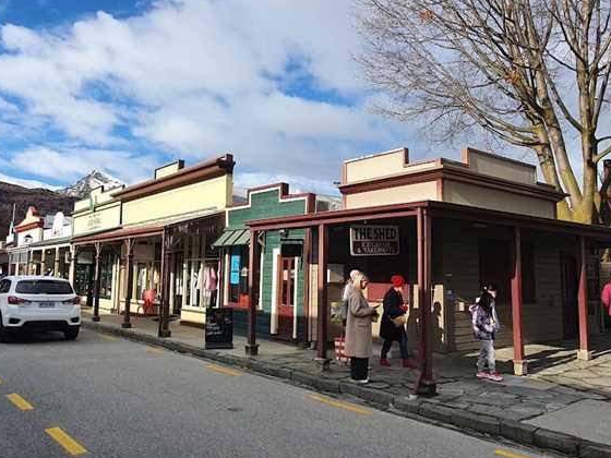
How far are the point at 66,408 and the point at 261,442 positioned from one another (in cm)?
294

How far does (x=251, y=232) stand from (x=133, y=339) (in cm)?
570

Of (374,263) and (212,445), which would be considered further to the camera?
(374,263)

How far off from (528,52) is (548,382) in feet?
42.0

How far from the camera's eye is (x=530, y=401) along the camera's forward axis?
7895 millimetres

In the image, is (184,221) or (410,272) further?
(184,221)

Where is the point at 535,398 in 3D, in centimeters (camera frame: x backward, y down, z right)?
(-811, 245, 333)

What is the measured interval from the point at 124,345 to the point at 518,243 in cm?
993

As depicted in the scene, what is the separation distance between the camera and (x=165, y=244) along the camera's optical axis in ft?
54.3

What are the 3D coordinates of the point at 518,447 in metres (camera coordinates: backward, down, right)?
(-6.35, 2.46, 2.41)

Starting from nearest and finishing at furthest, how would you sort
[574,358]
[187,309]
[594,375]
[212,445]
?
1. [212,445]
2. [594,375]
3. [574,358]
4. [187,309]

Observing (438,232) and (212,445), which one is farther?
(438,232)

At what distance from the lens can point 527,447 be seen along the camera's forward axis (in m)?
6.37

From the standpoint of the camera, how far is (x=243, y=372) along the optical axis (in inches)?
435

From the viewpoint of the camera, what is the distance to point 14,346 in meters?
13.9

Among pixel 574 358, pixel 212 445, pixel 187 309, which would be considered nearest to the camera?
pixel 212 445

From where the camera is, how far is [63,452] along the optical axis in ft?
18.8

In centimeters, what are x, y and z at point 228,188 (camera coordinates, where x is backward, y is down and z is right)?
(-1802, -130, -242)

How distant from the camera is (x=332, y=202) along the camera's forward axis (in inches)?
622

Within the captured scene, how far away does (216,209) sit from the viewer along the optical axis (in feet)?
60.0

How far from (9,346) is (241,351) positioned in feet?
18.3

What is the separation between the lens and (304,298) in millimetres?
14696

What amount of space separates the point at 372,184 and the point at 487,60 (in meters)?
8.06
